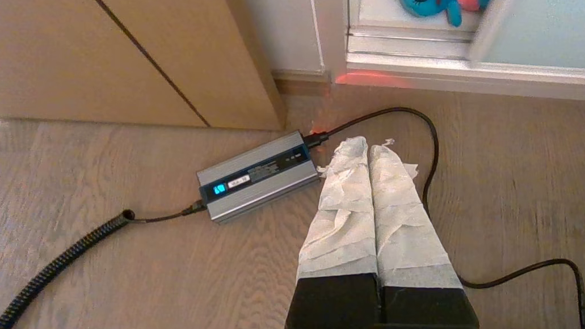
- range to the ribbed floor track near column 408, row 43 (cm): 78
- the grey power adapter near column 257, row 174 overall length (cm): 22
- deeper of the grey power adapter near column 257, row 174 and the brown wood-grain side panel near column 79, row 43: grey power adapter
- the grey power adapter near column 257, row 174 width estimate (cm): 11
